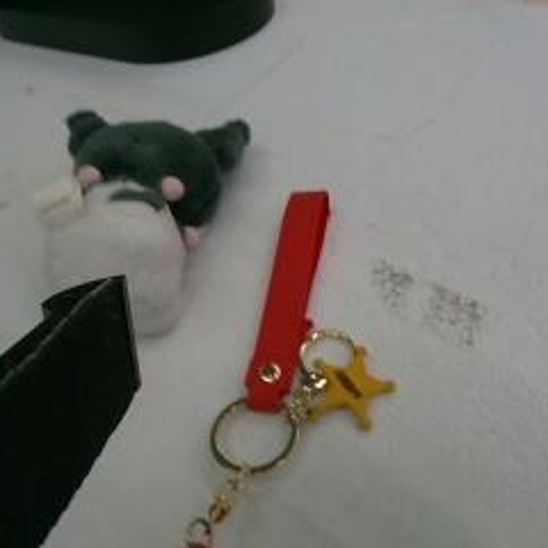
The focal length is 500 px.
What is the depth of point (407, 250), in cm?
22.2
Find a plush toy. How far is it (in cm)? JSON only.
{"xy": [151, 165], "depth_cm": 20.6}
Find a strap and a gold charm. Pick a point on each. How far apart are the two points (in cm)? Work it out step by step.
Strap: pixel (286, 325), depth ≈ 19.5 cm
Gold charm: pixel (355, 387), depth ≈ 17.6 cm
Offset in the image plane ≈ 3.2 cm
Depth offset = 19.5 − 17.6 = 1.9 cm
Straight-line distance = √(offset in the image plane² + depth offset²) = √(3.2² + 1.9²) = 3.7 cm
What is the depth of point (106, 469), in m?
0.17
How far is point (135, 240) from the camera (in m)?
0.18
